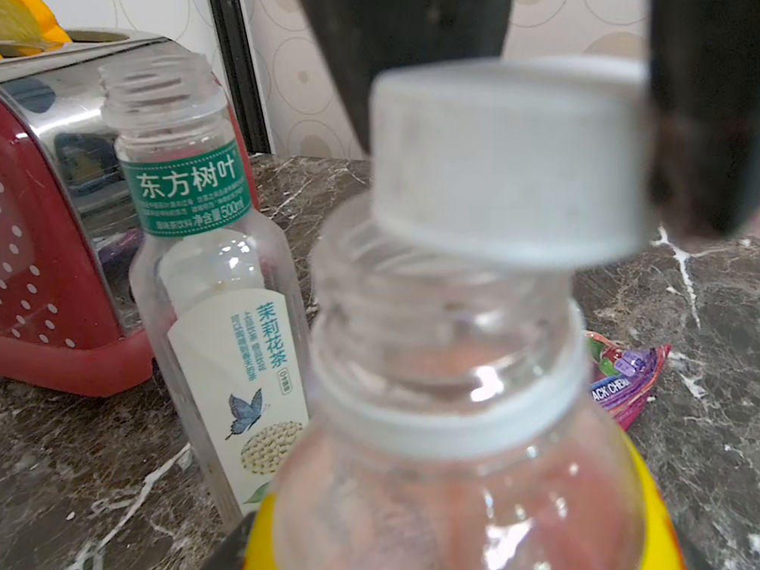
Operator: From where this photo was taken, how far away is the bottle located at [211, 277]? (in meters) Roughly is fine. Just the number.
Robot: 0.19
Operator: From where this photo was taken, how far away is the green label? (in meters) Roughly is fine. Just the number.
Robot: 0.18
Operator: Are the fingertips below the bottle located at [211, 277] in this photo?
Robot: yes
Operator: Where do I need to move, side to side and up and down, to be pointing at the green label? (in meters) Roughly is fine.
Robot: left: 0.10 and up: 0.02
